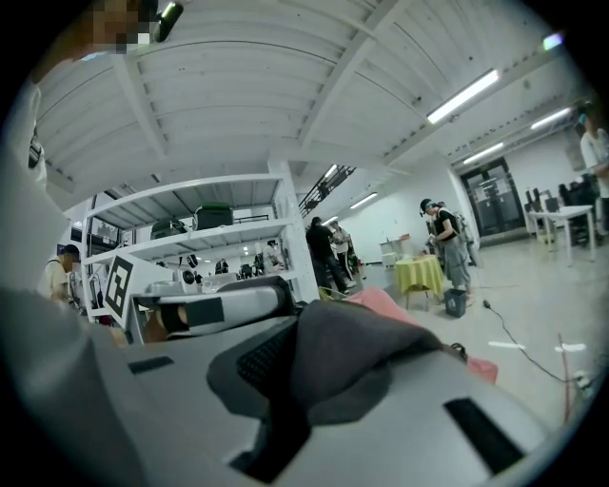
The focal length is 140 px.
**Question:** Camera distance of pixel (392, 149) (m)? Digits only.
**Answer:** 2.4

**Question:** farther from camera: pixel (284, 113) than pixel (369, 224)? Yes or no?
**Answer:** No.

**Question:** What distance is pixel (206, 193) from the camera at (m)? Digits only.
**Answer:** 1.1

